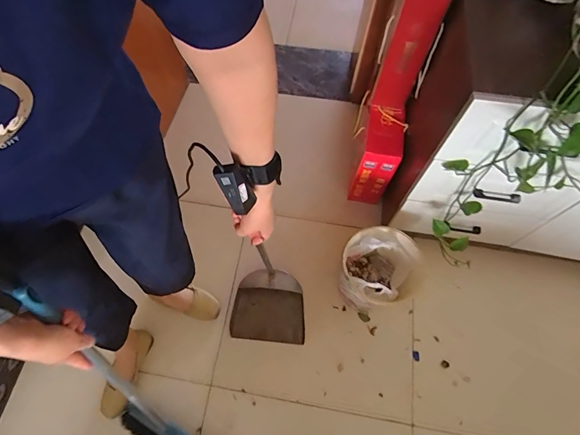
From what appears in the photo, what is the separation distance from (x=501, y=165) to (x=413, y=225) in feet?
1.237

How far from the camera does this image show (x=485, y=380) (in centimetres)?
111.4

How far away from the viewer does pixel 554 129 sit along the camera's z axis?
2.359 feet

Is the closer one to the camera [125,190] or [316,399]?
[125,190]

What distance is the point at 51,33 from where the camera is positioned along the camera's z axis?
0.204m

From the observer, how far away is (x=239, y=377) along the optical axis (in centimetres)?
108.4

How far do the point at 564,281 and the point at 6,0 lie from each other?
59.84 inches

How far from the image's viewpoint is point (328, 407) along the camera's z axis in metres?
1.059

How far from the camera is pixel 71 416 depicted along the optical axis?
48.71 inches

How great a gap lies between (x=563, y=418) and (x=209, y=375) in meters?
1.050

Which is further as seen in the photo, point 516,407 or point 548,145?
point 516,407

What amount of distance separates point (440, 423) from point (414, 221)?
0.583 meters

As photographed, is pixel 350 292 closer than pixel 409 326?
Yes

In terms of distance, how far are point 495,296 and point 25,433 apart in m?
1.638

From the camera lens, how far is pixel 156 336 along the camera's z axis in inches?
43.18

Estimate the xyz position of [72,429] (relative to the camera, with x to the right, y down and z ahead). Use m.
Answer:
(-0.762, 0.740, 1.212)

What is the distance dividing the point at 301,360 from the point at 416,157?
70.2 centimetres

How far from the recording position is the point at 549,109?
0.697m

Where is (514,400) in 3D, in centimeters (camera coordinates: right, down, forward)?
(65.9, 54.2, 111.0)

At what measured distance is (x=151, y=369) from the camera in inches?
41.63

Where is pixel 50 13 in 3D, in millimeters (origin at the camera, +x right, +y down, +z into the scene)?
(-136, -116, 196)

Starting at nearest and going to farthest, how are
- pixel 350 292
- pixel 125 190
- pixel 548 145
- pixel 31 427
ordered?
pixel 125 190 → pixel 548 145 → pixel 350 292 → pixel 31 427

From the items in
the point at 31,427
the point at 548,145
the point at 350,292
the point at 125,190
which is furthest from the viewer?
the point at 31,427
